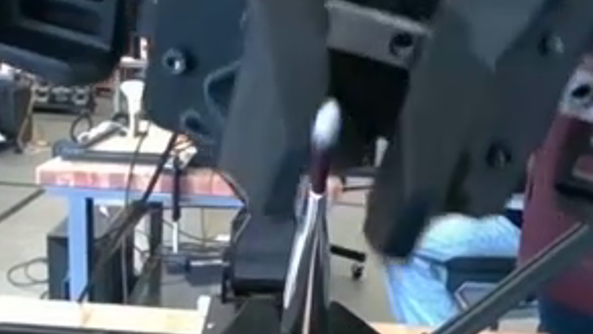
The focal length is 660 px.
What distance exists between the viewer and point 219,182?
5.354 ft

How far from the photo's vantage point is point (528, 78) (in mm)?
131

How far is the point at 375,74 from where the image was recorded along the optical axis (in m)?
0.16

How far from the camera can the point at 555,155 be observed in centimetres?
16.5

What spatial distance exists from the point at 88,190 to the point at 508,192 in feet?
5.22

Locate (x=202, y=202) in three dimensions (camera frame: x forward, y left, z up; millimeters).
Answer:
(1627, 236, -90)

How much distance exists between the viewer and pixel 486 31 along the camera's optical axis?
4.65 inches

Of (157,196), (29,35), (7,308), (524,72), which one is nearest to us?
(524,72)

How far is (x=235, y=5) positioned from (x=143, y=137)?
2.01m

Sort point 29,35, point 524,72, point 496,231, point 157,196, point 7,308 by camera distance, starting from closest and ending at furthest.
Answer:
point 524,72 < point 29,35 < point 7,308 < point 157,196 < point 496,231

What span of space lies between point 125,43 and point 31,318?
2.147 ft

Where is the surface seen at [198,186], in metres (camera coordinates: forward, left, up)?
(1.622, 0.245, -0.049)

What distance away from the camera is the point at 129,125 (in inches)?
87.39

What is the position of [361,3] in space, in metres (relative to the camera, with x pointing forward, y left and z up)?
(0.148, -0.014, 0.035)

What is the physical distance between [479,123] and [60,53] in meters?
0.10

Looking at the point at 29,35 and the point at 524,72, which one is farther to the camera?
the point at 29,35

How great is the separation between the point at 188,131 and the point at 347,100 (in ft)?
0.13

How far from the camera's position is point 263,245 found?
0.60 meters

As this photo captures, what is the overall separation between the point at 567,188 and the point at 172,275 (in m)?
2.57

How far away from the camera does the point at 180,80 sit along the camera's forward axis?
0.14 m

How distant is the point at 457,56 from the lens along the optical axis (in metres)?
0.12

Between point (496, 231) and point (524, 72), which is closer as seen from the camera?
point (524, 72)

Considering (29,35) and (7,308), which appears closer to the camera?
(29,35)
